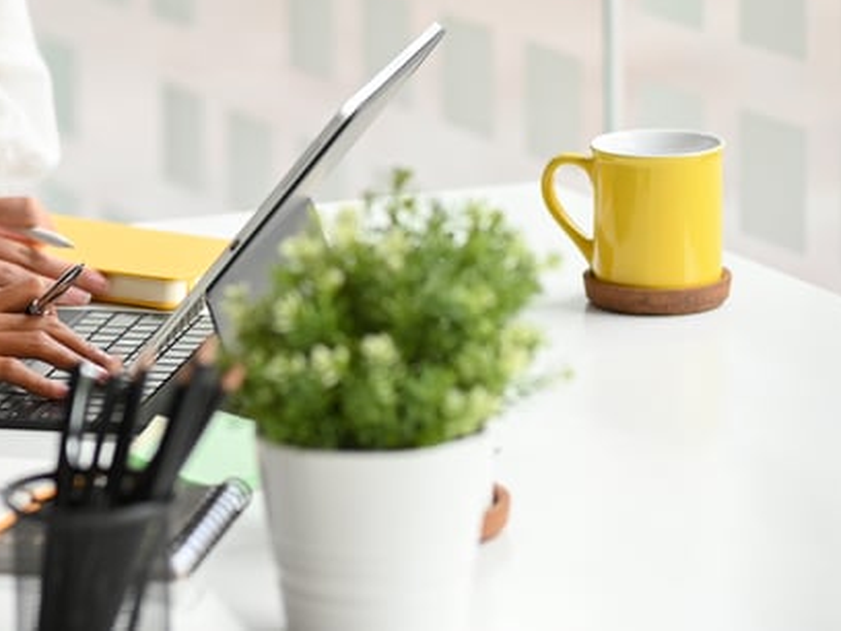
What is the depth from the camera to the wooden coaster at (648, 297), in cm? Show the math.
Edge pixels: (585, 293), (730, 292)
True size parallel to the image plane: about 9.1 cm
Size in the image = sqrt((730 - 585)^2 + (293 - 292)^2) = 145 px
Focal length: about 4710 px
Depth = focal length * true size / size in the image = 4710 * 9.1 / 145 = 295.6 cm
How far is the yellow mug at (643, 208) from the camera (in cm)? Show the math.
Edge pixels: (540, 192), (724, 192)
True size parallel to the image plane: about 11.4 cm
Size in the image = 724 - 540 = 184 px
Depth = focal length * true size / size in the image = 4710 * 11.4 / 184 = 291.8 cm
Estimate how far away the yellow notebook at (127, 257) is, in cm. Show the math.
Edge pixels: (49, 220), (227, 246)
True size parallel to the image plane: about 11.6 cm
Size in the image = sqrt((227 - 49)^2 + (246 - 220)^2) = 180 px
Depth = focal length * true size / size in the image = 4710 * 11.6 / 180 = 303.5 cm
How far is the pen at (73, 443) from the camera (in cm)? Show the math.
Edge pixels: (80, 363), (68, 505)
True size parallel to the image plane: about 7.2 cm
Size in the image = sqrt((80 - 68)^2 + (505 - 363)^2) = 143 px
Depth = focal length * true size / size in the image = 4710 * 7.2 / 143 = 237.1 cm
